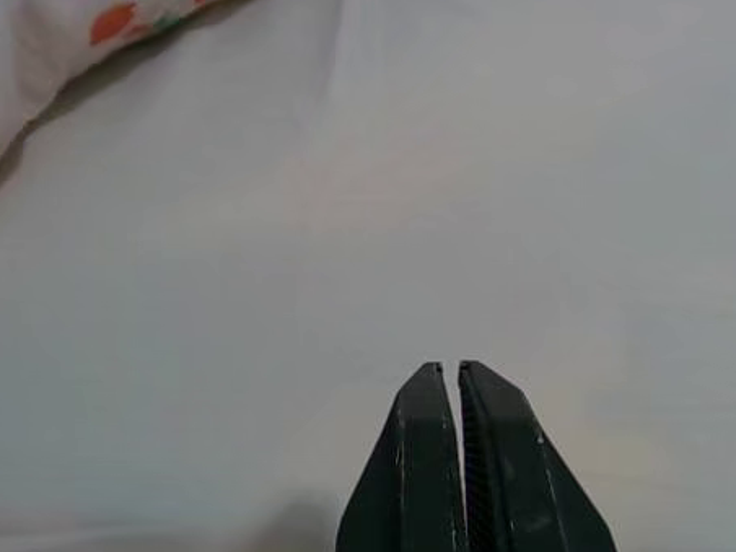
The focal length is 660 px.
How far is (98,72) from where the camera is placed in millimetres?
332

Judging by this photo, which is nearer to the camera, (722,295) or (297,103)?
(722,295)

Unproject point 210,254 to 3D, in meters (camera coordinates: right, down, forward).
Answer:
(-0.058, -0.008, 0.245)

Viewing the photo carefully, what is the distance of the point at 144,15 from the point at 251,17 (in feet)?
0.203

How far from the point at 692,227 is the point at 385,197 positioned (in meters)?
0.118

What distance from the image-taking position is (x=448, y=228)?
0.820 ft

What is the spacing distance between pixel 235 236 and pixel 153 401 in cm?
7.3

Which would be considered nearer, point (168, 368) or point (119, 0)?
point (168, 368)

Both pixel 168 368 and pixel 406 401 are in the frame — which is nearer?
pixel 406 401

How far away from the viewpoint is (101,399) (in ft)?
0.678

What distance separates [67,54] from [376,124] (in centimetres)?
14.3

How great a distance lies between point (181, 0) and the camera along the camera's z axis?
1.143 feet

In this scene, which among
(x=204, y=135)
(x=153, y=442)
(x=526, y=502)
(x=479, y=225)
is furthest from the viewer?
(x=204, y=135)

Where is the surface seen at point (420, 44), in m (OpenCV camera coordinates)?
(0.028, -0.120, 0.347)

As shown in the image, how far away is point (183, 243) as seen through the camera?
250 millimetres

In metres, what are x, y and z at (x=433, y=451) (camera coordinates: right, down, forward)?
(0.008, 0.022, 0.080)

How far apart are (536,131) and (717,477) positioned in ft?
0.550

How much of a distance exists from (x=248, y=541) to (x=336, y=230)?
116mm

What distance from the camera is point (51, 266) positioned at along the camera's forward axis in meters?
0.244

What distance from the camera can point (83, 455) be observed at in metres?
0.196

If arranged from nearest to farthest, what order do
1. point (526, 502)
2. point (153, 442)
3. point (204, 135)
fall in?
point (526, 502)
point (153, 442)
point (204, 135)

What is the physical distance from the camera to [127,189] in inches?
10.71

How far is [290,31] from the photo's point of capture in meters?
0.359
